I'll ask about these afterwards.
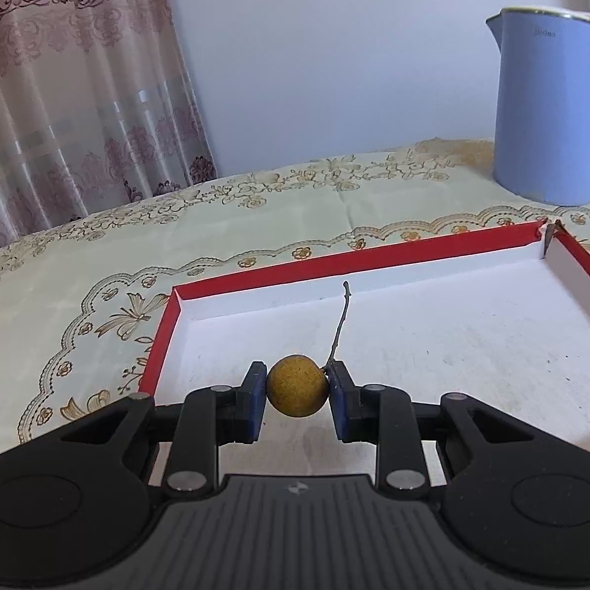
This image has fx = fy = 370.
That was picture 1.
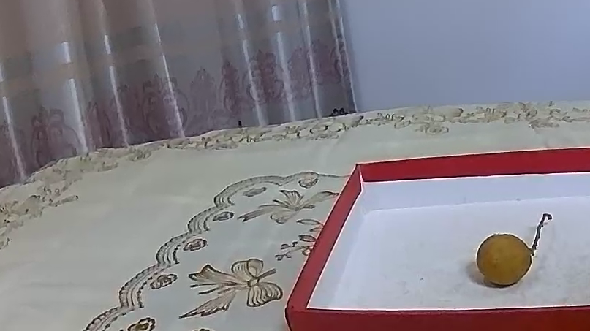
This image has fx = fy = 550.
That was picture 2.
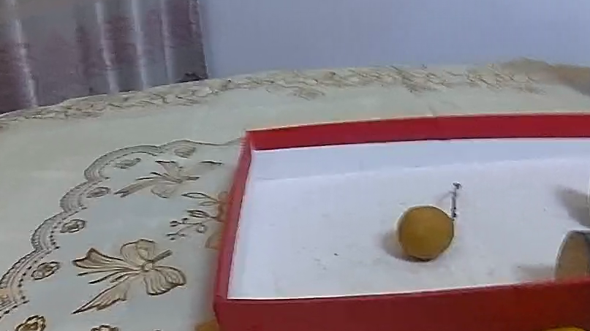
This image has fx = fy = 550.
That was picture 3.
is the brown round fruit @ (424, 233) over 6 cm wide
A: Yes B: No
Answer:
B
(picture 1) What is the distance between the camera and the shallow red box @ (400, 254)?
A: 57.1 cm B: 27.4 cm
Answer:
B
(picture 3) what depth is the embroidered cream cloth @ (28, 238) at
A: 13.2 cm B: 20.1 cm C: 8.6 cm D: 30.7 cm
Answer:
D
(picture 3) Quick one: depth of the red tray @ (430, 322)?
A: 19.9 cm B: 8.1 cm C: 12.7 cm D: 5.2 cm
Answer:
A
